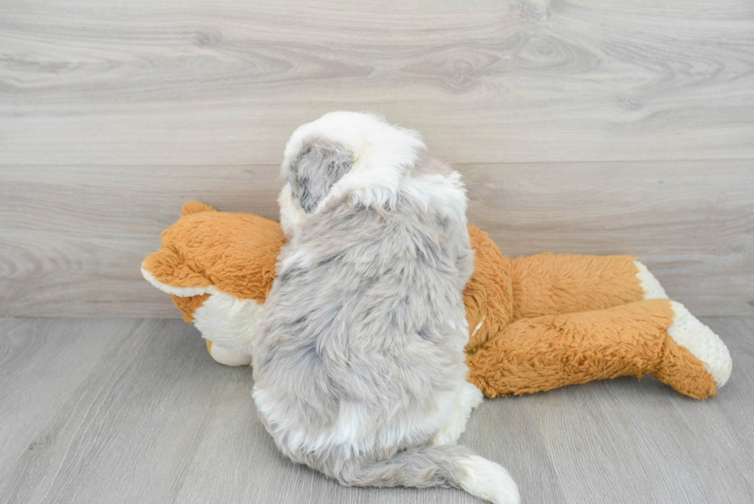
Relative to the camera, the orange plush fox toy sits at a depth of 730 mm.
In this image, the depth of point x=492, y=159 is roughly 796 mm.
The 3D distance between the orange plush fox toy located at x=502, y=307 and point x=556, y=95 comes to 225 mm.
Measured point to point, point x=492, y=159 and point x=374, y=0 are 201 mm apart.
